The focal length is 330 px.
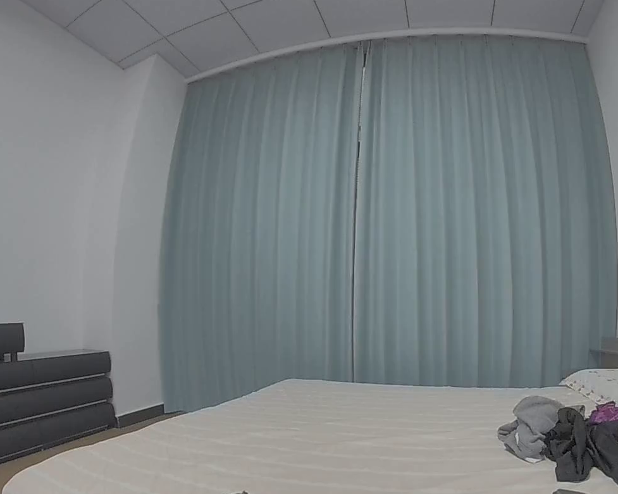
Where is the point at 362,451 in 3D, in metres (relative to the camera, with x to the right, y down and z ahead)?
(0.109, 0.488, 0.683)

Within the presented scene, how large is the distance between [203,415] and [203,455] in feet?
1.193

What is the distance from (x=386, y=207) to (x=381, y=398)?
4.059ft

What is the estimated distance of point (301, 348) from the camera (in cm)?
210.5

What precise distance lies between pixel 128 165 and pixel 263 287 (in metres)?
1.424

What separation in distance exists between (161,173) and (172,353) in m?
1.457

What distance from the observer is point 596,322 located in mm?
1448

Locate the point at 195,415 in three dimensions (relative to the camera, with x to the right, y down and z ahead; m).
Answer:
(-0.425, 0.552, 1.053)

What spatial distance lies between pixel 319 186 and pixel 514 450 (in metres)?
1.993

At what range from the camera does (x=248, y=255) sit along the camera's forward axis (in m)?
2.404

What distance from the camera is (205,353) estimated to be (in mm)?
2413

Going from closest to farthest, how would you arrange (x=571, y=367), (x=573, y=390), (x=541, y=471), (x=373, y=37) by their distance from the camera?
(x=541, y=471) → (x=573, y=390) → (x=571, y=367) → (x=373, y=37)

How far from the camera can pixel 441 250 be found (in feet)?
6.237

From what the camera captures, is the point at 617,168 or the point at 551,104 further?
the point at 551,104

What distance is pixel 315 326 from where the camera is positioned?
6.875 feet

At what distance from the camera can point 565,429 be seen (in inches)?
21.18

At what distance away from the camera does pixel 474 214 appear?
1.874 m

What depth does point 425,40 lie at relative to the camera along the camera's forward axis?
7.571 feet

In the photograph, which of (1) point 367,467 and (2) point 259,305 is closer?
(1) point 367,467

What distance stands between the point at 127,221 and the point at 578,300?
3.142m

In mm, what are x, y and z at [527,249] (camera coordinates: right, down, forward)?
(1285, -47, 1707)

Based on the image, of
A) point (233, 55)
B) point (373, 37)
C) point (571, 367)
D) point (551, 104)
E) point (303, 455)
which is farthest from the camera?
point (233, 55)

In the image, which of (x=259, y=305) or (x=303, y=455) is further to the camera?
(x=259, y=305)
